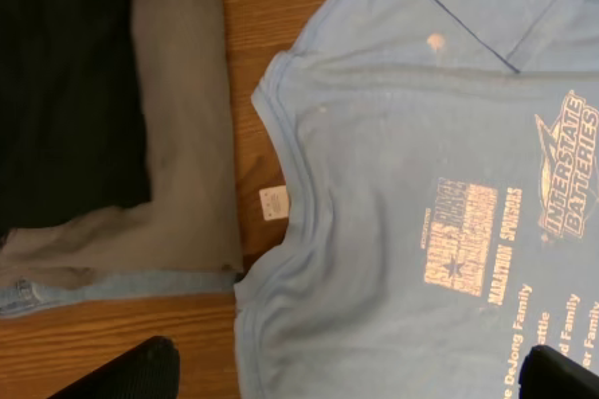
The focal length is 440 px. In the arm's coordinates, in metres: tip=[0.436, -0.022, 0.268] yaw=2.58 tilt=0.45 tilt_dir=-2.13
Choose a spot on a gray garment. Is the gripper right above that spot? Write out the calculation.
Gray garment: pixel (536, 206)
Spot straight below the gripper: (351, 243)
Error right in the picture ~ 0.156 m
Error up in the picture ~ 0.034 m
Picture right, in the arm's axes = (cos(yaw), sin(yaw)) = (cos(2.58), sin(2.58)) = (-0.846, 0.533)
Picture up, in the arm's axes = (-sin(yaw), cos(yaw)) = (-0.533, -0.846)
Move = error right * picture right + error up * picture up = 0.156 * (-0.846, 0.533) + 0.034 * (-0.533, -0.846) = (-0.150, 0.054) m
Target = tip + move = (0.436, -0.022) + (-0.150, 0.054) = (0.286, 0.032) m
Distance to move = sqrt((-0.150)**2 + 0.054**2) = 0.159 m
Lined up (within 0.02 m)? 0.159 >= 0.02, so no
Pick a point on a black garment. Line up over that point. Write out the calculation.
Black garment: pixel (32, 120)
Spot straight below the gripper: (351, 243)
Error right in the picture ~ -0.198 m
Error up in the picture ~ 0.083 m
Picture right, in the arm's axes = (cos(yaw), sin(yaw)) = (cos(2.58), sin(2.58)) = (-0.846, 0.533)
Picture up, in the arm's axes = (-sin(yaw), cos(yaw)) = (-0.533, -0.846)
Move = error right * picture right + error up * picture up = -0.198 * (-0.846, 0.533) + 0.083 * (-0.533, -0.846) = (0.123, -0.176) m
Target = tip + move = (0.436, -0.022) + (0.123, -0.176) = (0.559, -0.198) m
Distance to move = sqrt(0.123**2 + (-0.176)**2) = 0.215 m
Already lined up (within 0.02 m)? 0.215 >= 0.02, so no
